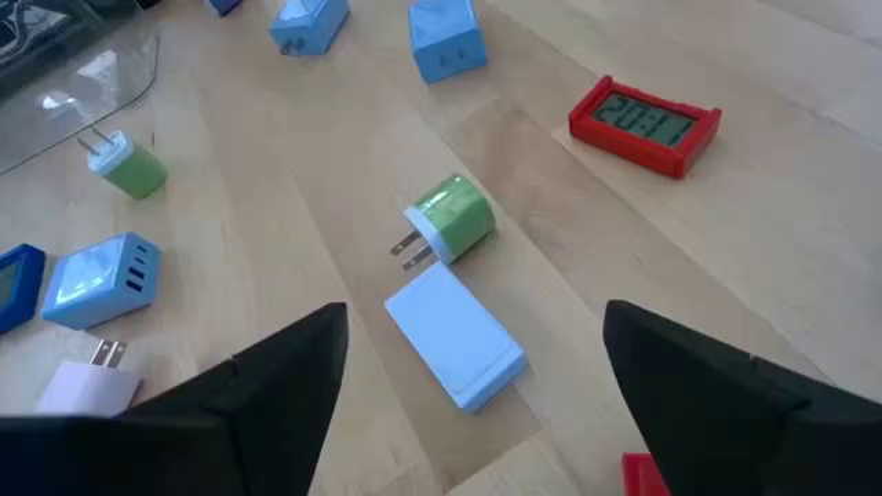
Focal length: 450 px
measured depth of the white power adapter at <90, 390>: 9 in.
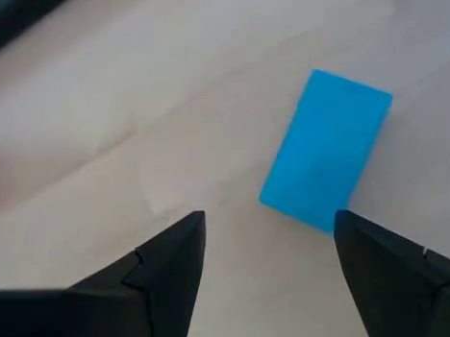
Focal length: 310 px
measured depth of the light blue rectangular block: 5 in.
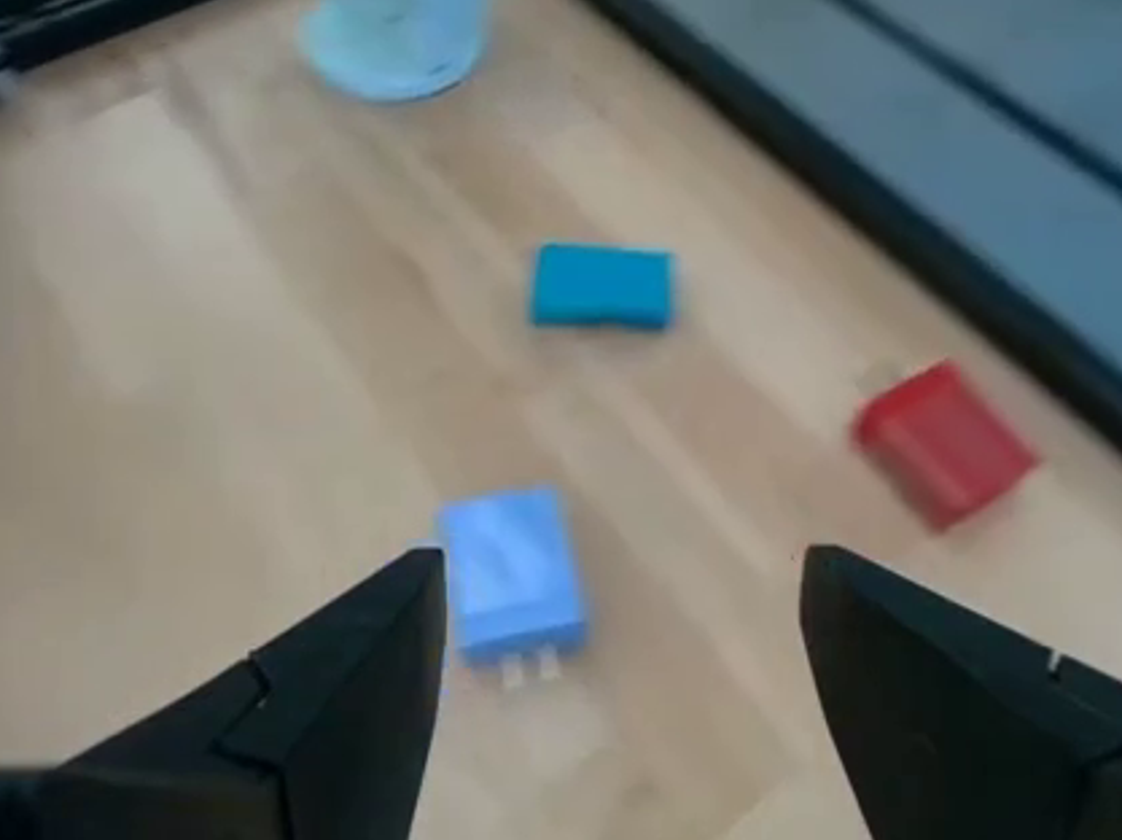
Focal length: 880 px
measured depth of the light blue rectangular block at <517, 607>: 12 in.
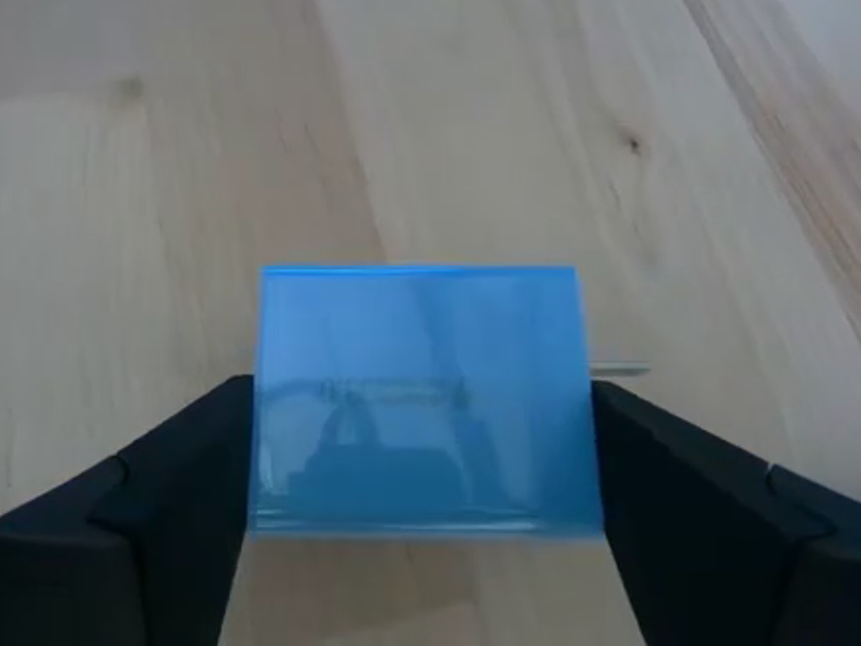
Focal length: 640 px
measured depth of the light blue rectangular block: 4 in.
